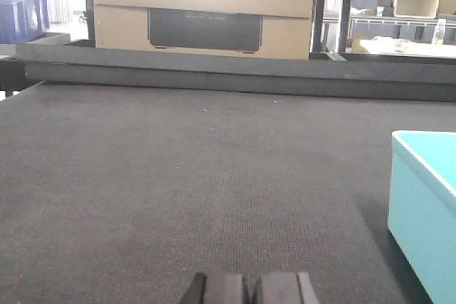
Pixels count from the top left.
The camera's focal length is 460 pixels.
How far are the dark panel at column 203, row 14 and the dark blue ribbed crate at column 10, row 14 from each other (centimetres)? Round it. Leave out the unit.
88

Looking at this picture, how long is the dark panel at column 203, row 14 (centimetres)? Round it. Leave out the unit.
24

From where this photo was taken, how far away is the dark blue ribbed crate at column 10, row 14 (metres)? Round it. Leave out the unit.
1.52

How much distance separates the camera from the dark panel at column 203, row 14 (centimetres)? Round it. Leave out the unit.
97

